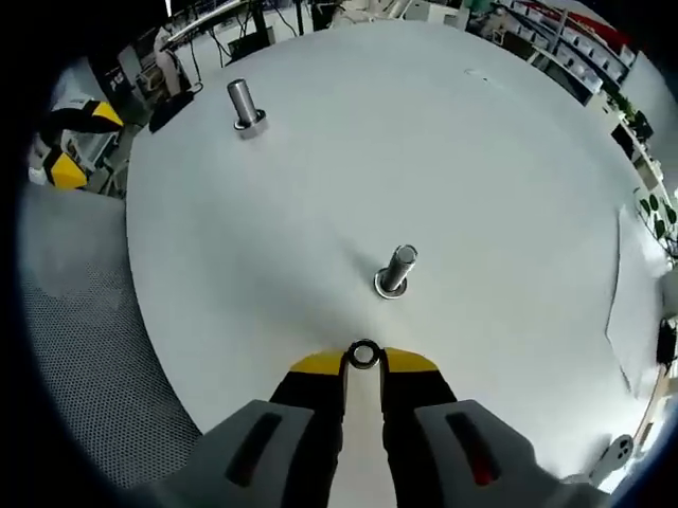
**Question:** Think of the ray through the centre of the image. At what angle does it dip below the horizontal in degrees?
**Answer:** ~69°

